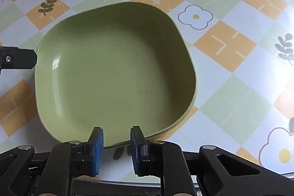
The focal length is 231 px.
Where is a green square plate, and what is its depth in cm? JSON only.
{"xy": [114, 72], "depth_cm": 22.7}
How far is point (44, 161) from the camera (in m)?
0.084
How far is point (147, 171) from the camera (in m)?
0.094
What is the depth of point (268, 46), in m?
0.234
